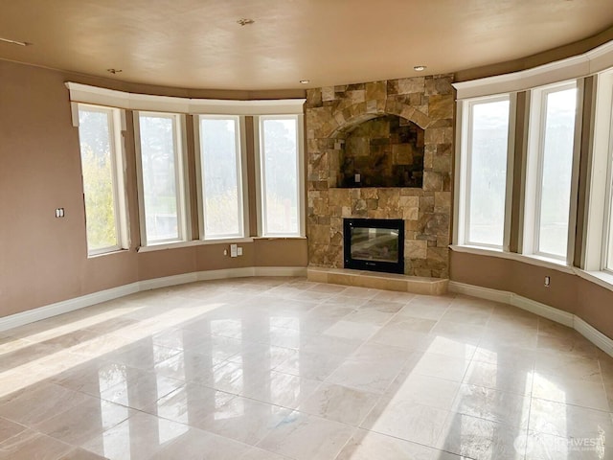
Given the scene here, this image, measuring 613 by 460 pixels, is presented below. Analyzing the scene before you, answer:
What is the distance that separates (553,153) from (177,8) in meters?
3.97

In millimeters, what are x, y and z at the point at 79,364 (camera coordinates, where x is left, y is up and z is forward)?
(1944, -1155, 3783)

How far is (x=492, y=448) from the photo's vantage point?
2543mm

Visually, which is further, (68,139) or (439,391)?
(68,139)

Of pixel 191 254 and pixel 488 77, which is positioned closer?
pixel 488 77

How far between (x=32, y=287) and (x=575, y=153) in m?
5.88

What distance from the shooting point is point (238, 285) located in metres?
6.43

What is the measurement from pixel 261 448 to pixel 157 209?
4.41m

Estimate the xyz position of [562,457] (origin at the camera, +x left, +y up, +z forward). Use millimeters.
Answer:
(-1428, -1268, 2457)

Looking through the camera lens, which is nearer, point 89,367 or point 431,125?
point 89,367

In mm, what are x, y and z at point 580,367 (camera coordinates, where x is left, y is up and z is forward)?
(-2230, -1117, 3582)

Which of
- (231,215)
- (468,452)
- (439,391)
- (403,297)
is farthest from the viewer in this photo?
(231,215)

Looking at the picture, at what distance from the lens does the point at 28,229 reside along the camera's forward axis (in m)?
4.82

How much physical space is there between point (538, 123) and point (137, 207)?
5.07m

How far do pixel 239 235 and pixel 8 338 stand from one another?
3.27 metres

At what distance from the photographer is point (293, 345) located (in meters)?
4.14

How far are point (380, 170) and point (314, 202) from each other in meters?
1.12

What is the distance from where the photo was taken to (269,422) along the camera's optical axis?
2.87 m

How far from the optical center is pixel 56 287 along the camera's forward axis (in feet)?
16.8

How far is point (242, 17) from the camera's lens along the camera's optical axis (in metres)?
3.39

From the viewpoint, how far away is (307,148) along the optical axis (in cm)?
664

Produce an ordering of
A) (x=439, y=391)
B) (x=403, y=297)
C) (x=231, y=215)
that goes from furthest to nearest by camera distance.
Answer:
(x=231, y=215)
(x=403, y=297)
(x=439, y=391)

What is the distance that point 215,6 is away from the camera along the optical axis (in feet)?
10.3
